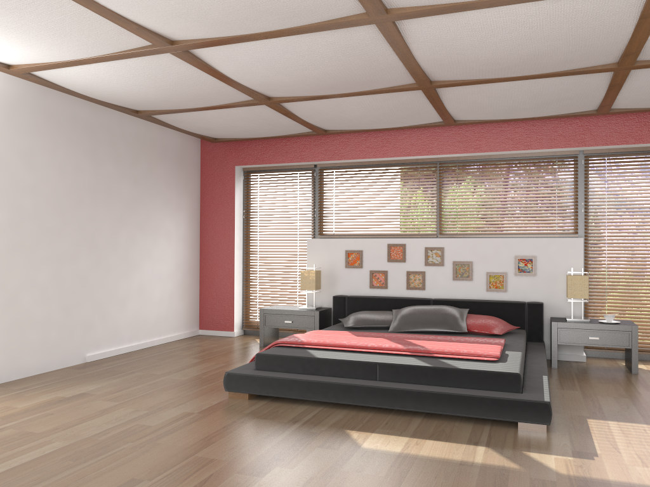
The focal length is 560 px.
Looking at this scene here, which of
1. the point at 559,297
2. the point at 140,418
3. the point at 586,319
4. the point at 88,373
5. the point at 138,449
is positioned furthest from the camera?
the point at 559,297

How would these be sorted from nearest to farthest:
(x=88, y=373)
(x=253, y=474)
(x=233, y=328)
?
(x=253, y=474)
(x=88, y=373)
(x=233, y=328)

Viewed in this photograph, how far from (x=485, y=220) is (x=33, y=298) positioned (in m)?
4.45

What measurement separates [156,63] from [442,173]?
11.2 ft

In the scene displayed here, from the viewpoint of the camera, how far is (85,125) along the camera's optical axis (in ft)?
17.3

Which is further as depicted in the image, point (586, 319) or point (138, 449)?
point (586, 319)

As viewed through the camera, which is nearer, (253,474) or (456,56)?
(253,474)

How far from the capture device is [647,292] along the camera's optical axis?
5.52m

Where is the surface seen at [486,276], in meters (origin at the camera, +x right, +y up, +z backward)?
(1.65, -0.33, -5.77)

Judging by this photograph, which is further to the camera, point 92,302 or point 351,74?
point 92,302

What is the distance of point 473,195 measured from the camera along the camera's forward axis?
20.0 feet

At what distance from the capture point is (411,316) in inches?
207

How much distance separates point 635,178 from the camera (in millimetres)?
5573

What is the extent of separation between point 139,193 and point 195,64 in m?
2.44

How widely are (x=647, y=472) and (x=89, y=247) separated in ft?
15.5

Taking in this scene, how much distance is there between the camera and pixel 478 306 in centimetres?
562

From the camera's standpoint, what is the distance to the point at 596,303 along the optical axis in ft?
18.8

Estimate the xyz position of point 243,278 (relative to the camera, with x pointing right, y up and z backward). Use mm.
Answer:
(-1030, -445, -7107)

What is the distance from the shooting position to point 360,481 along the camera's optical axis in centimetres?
259

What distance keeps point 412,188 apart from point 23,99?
3.95 m

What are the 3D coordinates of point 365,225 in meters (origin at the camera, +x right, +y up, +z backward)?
(0.47, 0.21, -6.51)

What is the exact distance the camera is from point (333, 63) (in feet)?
12.4

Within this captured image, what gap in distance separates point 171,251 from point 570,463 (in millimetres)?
4893
